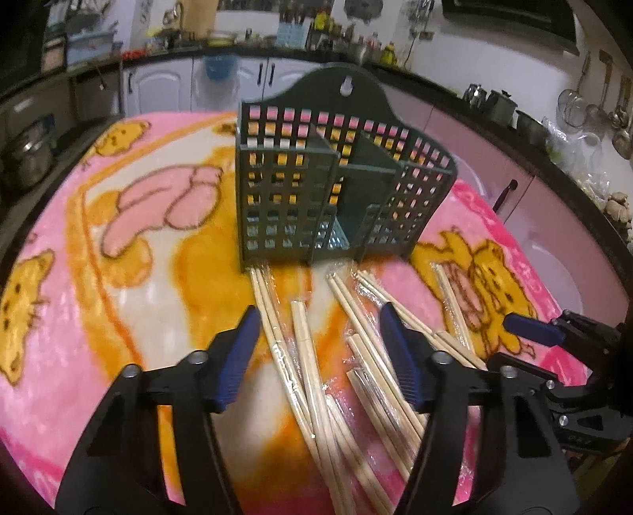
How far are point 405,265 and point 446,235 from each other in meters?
0.102

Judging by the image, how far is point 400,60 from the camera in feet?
4.005

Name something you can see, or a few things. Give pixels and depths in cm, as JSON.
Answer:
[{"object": "wrapped chopstick pairs", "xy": [300, 349], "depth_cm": 15.8}]

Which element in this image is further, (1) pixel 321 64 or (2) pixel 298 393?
(1) pixel 321 64

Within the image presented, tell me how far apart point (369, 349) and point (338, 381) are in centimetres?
3.5

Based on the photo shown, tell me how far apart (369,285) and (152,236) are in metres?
0.211

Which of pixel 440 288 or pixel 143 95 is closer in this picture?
pixel 440 288

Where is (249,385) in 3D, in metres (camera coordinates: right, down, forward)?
(-0.043, 0.086, 0.137)

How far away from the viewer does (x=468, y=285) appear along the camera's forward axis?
24.5 centimetres

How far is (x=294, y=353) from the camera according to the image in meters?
0.159

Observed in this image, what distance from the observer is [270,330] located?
0.164 m

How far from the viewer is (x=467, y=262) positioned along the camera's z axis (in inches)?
10.77

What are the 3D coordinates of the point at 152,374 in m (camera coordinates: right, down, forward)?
(-0.058, 0.044, 0.064)

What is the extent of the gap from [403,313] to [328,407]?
0.329 ft

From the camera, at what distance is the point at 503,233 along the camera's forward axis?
0.359 m

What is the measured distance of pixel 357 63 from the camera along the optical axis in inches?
43.73

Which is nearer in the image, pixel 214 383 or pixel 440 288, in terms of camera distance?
pixel 214 383

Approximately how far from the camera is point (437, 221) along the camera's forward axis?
12.60 inches
